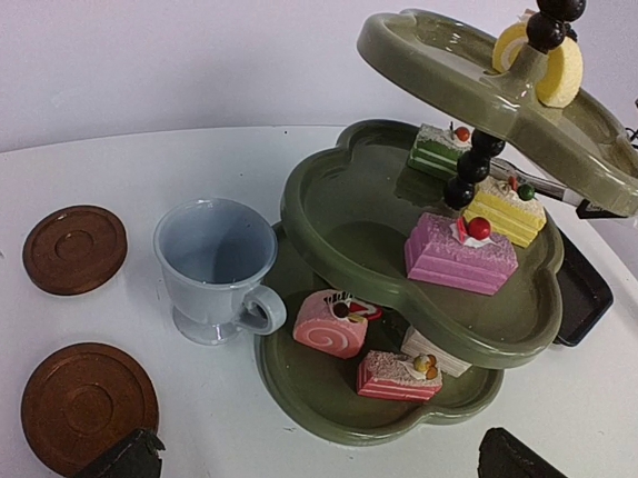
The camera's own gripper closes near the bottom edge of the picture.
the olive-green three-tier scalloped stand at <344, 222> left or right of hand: right
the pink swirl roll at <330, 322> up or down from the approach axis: down
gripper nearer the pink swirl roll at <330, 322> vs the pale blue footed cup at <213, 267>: the pink swirl roll
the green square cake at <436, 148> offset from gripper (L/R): right: 9.5 cm
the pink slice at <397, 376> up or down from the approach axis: down
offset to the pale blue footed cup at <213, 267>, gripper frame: left: 9.1 cm, then down: 5.1 cm, then forward: 21.6 cm
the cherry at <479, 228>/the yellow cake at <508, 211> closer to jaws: the cherry
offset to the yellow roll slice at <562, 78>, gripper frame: right: 14.9 cm, then up: 11.1 cm, then forward: 15.1 cm
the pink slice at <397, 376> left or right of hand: right
